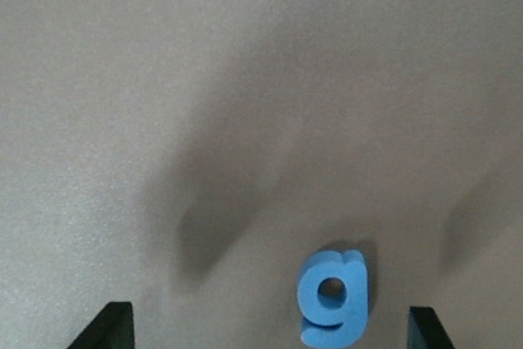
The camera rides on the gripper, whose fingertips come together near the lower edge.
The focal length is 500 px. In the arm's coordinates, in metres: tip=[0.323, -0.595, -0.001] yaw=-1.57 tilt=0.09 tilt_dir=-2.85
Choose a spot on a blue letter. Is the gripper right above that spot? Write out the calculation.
Blue letter: at (336, 319)
Going straight down, the gripper lands at: (271, 317)
Gap right in the image ~ 0.022 m
Gap up in the image ~ 0.003 m
Image right, in the arm's axes = (cos(yaw), sin(yaw)) = (cos(-1.57), sin(-1.57)) = (0.001, -1.000)
Image up, in the arm's axes = (-sin(yaw), cos(yaw)) = (1.000, 0.001)
Move = gap right * image right + gap up * image up = 0.022 * (0.001, -1.000) + 0.003 * (1.000, 0.001) = (0.003, -0.022) m
Goal = tip + move = (0.323, -0.595) + (0.003, -0.022) = (0.326, -0.617) m
Distance to move = sqrt(0.003**2 + (-0.022)**2) = 0.022 m
Lined up (within 0.02 m)? 0.022 >= 0.02, so no
